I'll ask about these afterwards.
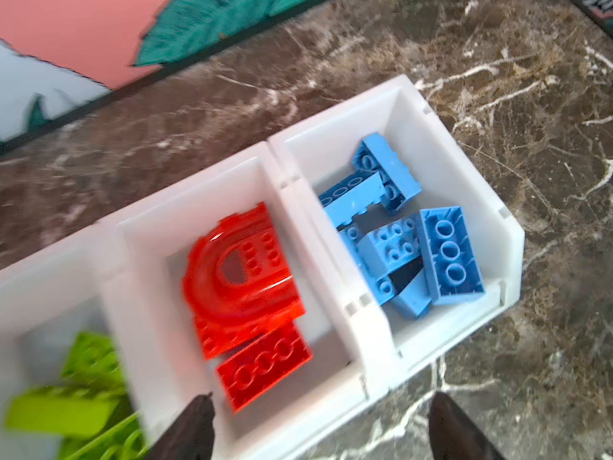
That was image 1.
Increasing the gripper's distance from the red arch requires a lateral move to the right.
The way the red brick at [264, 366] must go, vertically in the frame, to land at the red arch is up.
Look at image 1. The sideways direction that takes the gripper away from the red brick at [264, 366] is right.
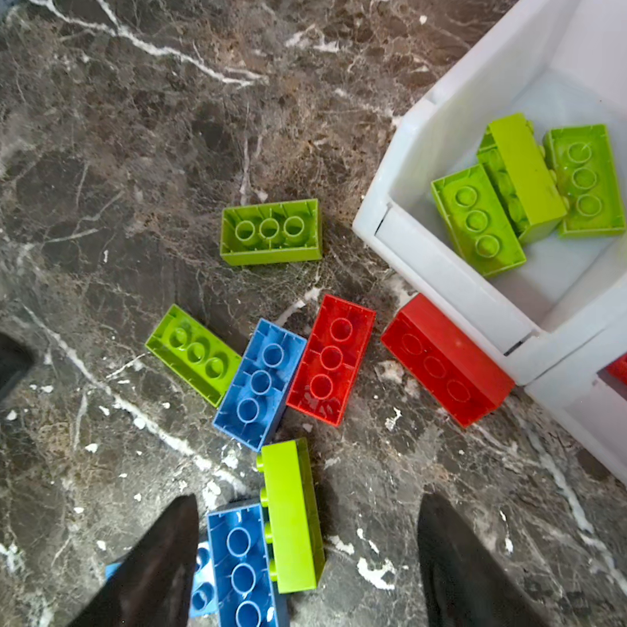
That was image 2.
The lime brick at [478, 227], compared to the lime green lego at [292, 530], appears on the right side in the image.
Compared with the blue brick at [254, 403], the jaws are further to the right in the image.
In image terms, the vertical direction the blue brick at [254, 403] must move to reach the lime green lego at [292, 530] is down.
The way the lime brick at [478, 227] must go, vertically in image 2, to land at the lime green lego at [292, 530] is down.
